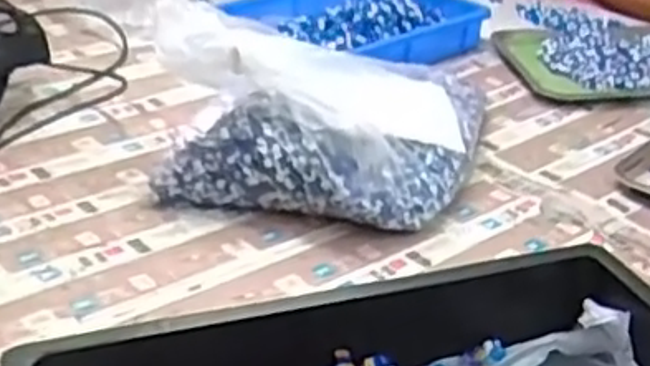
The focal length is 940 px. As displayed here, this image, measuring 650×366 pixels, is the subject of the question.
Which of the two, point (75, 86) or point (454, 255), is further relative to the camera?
point (75, 86)

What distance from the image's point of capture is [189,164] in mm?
986

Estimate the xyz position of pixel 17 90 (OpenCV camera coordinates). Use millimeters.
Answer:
(-373, -111, 1245)

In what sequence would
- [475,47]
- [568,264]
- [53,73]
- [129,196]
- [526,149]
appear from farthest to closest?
[475,47] > [53,73] > [526,149] > [129,196] > [568,264]

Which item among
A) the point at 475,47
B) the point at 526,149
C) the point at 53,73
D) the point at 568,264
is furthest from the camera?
the point at 475,47

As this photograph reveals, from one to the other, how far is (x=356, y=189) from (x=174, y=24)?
244mm

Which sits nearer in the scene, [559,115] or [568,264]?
[568,264]

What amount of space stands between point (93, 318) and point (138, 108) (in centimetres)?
47.2

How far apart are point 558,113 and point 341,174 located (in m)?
0.45

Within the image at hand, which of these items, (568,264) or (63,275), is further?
(63,275)

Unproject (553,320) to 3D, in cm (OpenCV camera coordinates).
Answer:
(18.4, 11.0, 73.8)

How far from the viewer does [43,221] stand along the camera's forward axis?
0.97 metres

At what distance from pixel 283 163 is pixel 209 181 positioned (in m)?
0.08

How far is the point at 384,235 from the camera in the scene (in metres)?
0.95

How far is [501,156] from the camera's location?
113.5cm

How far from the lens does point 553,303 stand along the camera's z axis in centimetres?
74.1

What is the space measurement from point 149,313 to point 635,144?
669 mm

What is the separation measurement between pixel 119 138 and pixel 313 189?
1.085ft

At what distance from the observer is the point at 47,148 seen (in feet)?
3.70

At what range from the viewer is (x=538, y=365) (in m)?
0.73

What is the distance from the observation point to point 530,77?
1364 mm

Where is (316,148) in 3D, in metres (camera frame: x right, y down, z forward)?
(-0.007, -0.034, 0.941)

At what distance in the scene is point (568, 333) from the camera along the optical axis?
73.3cm
